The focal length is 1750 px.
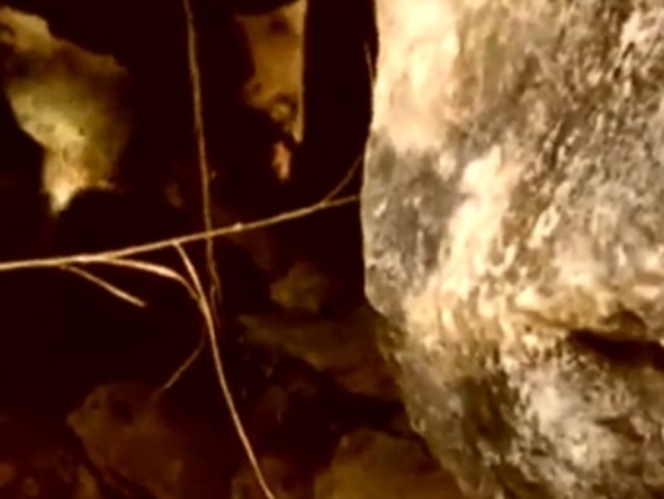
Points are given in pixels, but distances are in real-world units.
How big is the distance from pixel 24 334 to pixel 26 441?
7.9 inches

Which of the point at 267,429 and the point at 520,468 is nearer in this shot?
the point at 520,468

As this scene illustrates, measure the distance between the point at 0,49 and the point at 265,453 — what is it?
2.64 feet

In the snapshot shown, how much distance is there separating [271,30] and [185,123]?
0.85ft

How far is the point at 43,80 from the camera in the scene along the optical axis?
110 inches

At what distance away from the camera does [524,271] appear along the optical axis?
1.78 m

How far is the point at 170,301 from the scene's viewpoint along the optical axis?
320cm

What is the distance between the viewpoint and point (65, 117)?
9.26 feet

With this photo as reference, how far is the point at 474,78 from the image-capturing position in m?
1.91

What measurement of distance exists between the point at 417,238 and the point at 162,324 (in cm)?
140

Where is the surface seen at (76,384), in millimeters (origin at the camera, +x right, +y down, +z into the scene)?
(-483, 256, 3304)

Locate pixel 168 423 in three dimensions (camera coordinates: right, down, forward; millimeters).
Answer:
(-296, 316, 3166)

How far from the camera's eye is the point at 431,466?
2.64 metres

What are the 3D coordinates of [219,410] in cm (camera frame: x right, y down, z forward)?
(-20, 29, 317)

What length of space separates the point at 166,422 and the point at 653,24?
1.65 metres

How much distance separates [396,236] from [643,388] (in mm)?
327

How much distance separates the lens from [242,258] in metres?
3.04

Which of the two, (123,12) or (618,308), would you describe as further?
(123,12)

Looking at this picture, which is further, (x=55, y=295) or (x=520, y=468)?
(x=55, y=295)

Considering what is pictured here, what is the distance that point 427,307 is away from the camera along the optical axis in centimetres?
187

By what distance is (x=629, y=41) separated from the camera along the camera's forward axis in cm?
176
